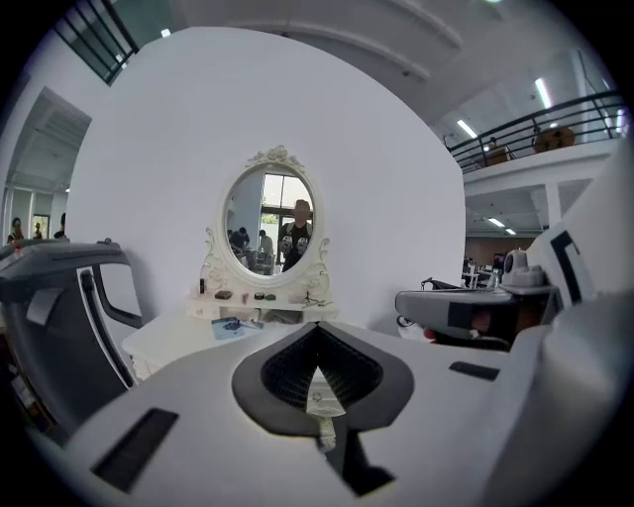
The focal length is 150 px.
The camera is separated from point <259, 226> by 70.5 cm.
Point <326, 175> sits 73.1 cm from the camera.
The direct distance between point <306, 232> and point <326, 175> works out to 31.8 cm.
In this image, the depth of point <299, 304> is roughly 67.4 cm.
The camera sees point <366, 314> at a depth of 84.5 cm.
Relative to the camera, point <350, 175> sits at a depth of 75.9 cm.
